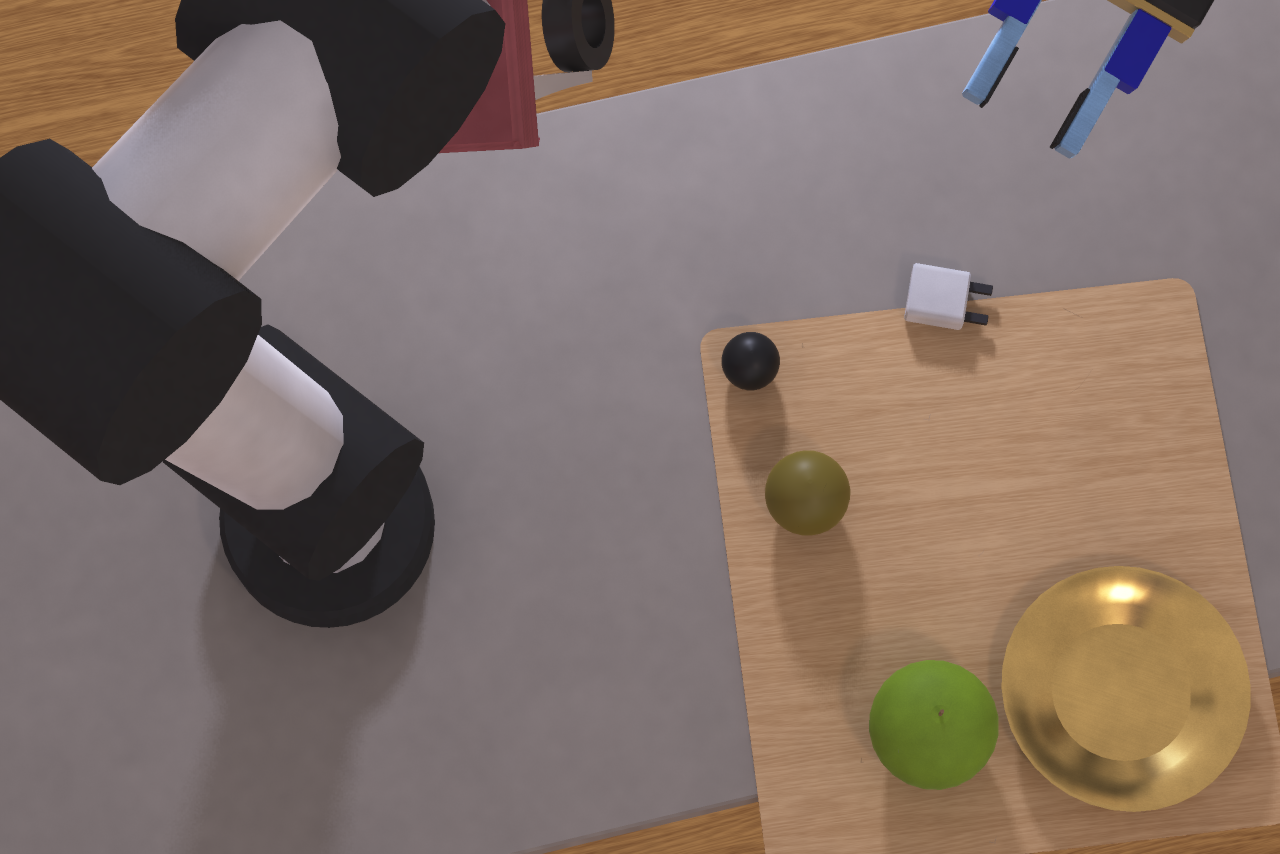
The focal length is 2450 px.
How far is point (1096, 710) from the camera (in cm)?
161.1
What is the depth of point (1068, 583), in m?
1.619
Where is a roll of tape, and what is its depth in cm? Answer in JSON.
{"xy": [578, 33], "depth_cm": 139.4}
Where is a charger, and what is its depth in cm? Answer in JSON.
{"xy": [942, 297], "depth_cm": 167.8}
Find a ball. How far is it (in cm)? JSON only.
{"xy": [750, 361], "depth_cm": 164.5}
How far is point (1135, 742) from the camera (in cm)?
160.5
